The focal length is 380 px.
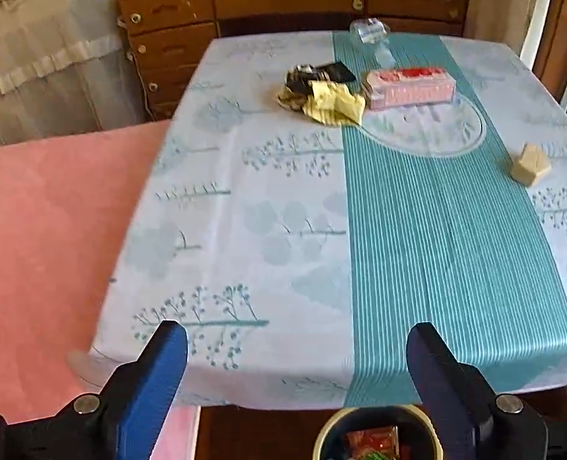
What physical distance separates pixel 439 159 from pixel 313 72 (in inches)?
7.80

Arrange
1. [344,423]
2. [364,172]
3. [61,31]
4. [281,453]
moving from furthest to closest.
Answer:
[61,31]
[281,453]
[344,423]
[364,172]

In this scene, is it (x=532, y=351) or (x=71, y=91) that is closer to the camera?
(x=532, y=351)

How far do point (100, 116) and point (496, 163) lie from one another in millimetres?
1353

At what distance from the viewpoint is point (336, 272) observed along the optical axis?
33.1 centimetres

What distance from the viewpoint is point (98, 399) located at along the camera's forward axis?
0.249 ft

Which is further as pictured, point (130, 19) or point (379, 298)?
point (130, 19)

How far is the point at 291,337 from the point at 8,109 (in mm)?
1606

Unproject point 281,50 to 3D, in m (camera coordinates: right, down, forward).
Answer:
(-0.005, -0.329, 0.630)

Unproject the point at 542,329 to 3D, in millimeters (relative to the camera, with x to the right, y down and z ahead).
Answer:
(233, 89, 270)

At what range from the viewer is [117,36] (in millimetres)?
1189

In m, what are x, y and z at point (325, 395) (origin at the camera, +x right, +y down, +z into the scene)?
(0.036, 0.141, 0.296)

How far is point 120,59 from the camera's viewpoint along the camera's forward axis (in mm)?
1245

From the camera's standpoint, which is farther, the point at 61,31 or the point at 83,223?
the point at 61,31

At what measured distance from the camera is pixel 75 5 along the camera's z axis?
3.184 feet

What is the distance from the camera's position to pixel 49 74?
3.678ft

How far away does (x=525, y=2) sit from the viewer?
24.22 inches

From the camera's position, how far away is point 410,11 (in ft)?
3.229

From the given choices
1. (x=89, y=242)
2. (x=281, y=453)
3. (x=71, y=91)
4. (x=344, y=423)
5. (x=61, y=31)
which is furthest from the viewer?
(x=71, y=91)

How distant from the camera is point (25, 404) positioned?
38.8 centimetres

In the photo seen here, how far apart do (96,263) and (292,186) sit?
0.339 m

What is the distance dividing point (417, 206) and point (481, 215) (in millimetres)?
72

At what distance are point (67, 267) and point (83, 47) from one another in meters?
0.953
